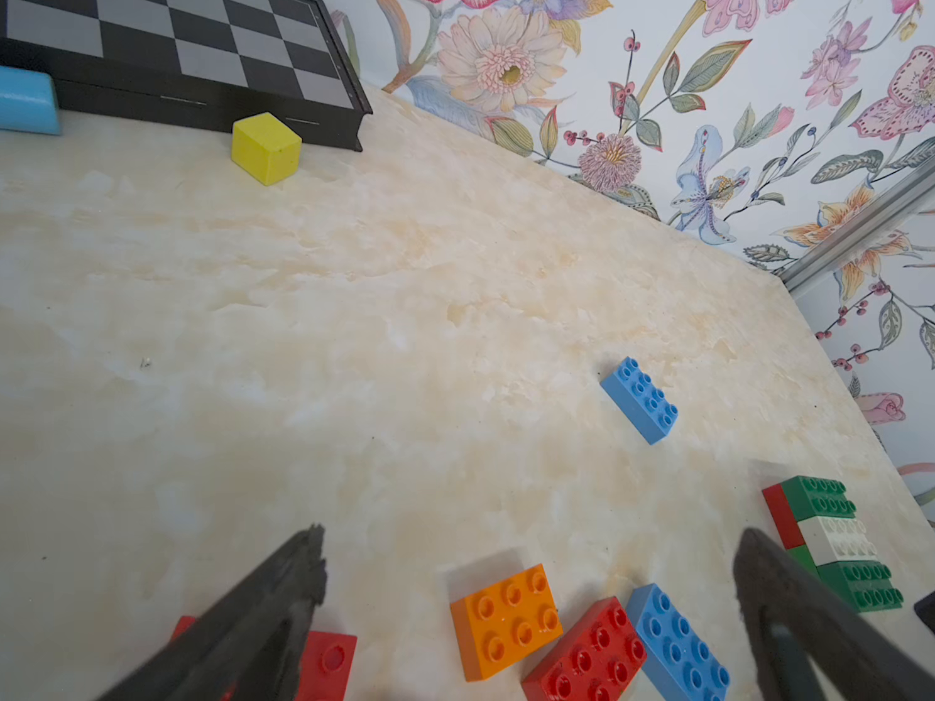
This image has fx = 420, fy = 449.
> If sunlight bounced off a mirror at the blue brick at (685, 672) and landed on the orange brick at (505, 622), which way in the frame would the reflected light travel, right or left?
Left.
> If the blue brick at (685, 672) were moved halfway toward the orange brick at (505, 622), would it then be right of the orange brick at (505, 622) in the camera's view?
Yes.
